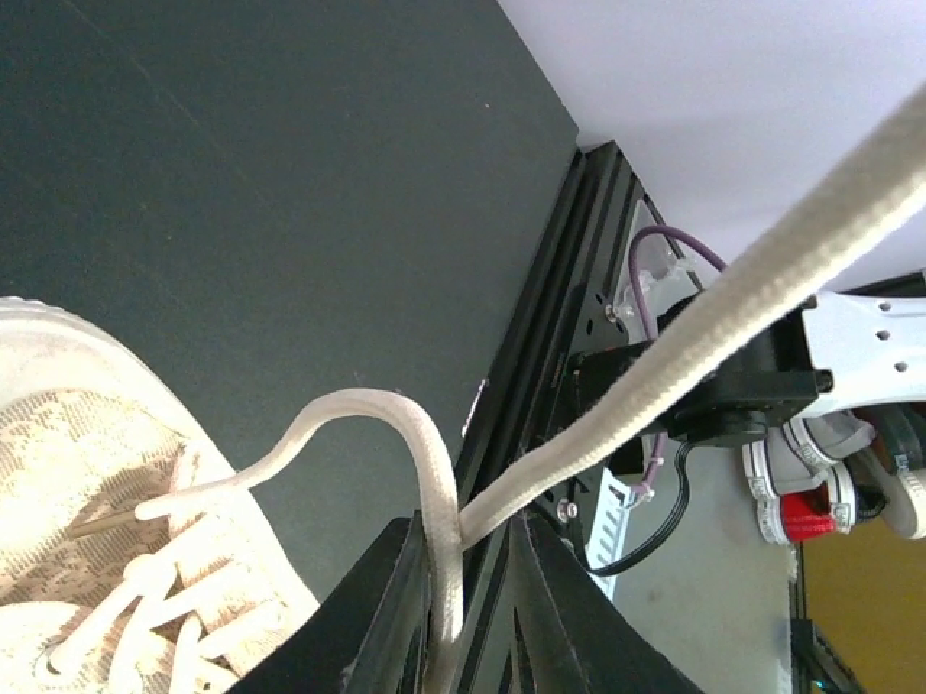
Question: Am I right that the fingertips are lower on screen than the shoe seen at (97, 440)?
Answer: Yes

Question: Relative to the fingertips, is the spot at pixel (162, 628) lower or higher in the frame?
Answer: Lower

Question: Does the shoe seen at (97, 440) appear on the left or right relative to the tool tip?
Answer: Left

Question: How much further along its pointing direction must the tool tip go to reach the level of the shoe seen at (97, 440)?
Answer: 5.2 cm

